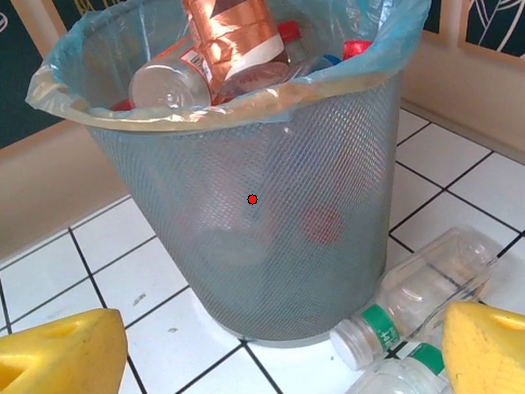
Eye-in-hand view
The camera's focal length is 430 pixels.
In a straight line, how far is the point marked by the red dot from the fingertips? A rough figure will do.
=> 172 mm
